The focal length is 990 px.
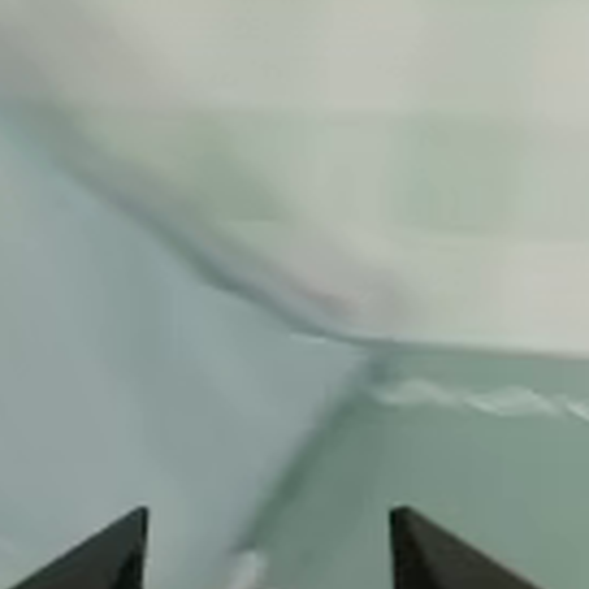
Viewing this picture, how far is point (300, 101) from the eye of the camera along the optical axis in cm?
36.1

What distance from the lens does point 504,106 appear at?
1.123 ft

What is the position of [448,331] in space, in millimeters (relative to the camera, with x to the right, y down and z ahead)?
(55, 13, 357)

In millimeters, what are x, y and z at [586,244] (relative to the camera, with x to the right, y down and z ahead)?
(99, -17, 341)

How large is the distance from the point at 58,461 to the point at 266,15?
0.645ft

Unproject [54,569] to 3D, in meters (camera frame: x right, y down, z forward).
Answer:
(-0.038, 0.044, 0.155)

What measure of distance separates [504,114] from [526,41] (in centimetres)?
2.4

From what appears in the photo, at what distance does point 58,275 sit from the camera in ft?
1.297

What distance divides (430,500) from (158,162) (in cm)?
16.3

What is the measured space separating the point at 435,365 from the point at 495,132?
0.085 m

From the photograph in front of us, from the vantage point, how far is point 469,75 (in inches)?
13.54

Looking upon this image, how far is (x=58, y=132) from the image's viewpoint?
38.7 centimetres

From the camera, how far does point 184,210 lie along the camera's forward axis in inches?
14.87

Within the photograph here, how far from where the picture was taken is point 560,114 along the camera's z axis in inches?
13.30

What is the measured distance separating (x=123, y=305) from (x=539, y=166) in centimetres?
16.5

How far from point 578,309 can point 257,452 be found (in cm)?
13.1

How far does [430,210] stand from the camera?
0.353m

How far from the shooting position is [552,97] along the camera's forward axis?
33.8 centimetres
